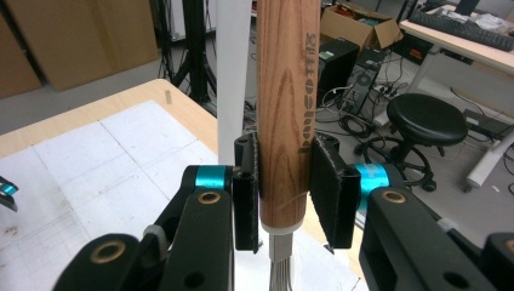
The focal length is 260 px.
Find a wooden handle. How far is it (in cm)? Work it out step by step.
Pixel: (279, 169)
Endpoints: (258, 117), (313, 117)
Size in pixels = 313 - 258 = 55 px
Real size: about 2.0 cm
Depth = focal length * real size / size in pixels = 260 * 2.0 / 55 = 9.5 cm
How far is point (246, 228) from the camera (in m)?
0.081
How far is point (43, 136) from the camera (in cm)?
56.0
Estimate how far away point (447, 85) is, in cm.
211.4
